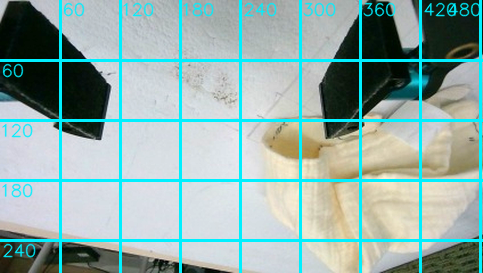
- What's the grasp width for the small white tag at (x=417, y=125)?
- Just about 3.2 centimeters.
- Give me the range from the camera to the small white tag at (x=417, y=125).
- Around 17.7 centimeters.
